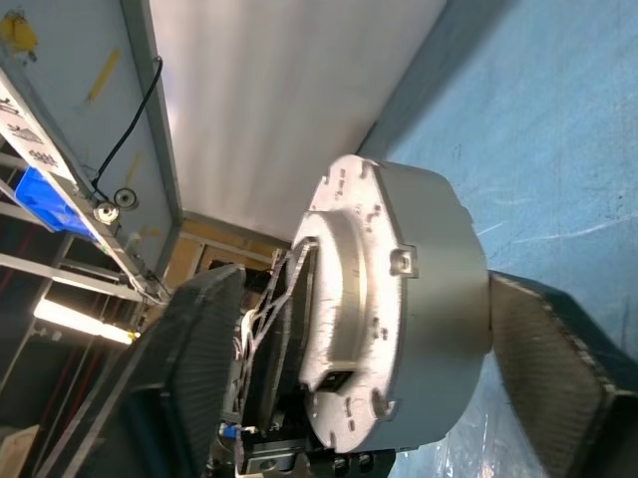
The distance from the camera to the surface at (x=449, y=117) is 422 mm.
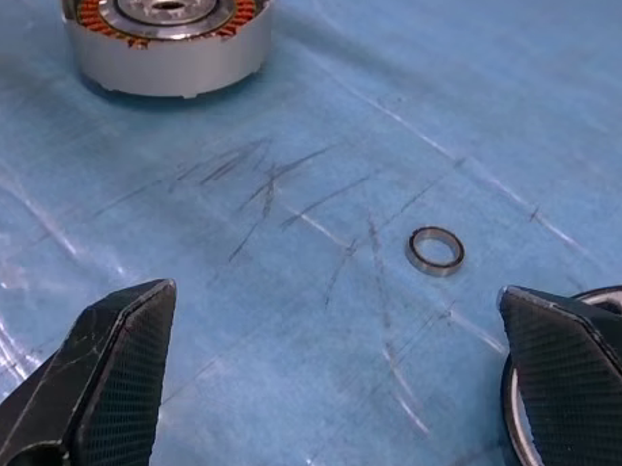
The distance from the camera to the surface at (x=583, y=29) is 310 mm.
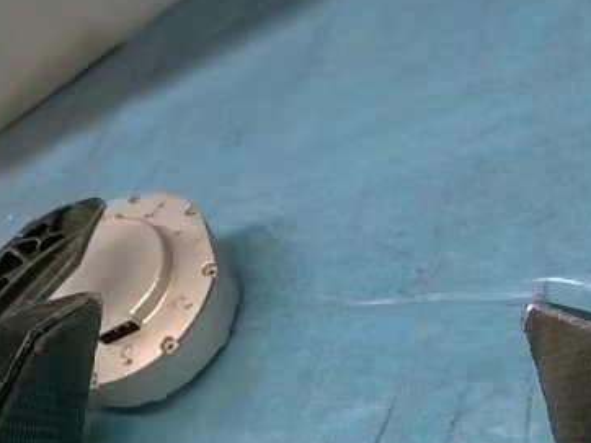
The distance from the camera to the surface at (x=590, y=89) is 224 mm.
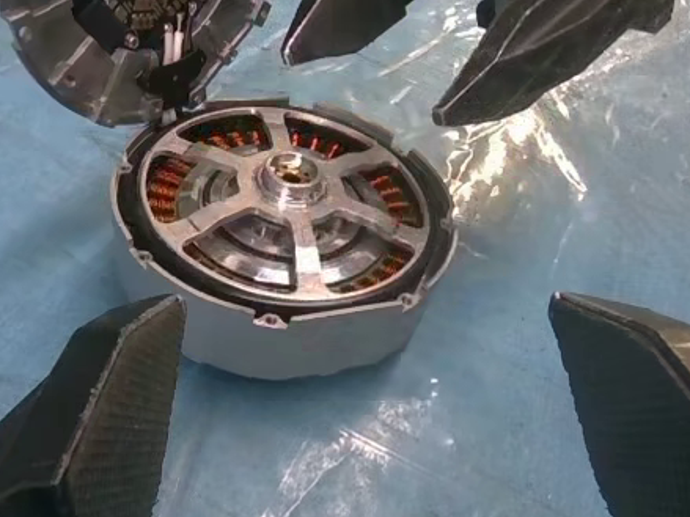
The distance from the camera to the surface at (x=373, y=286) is 153 mm.
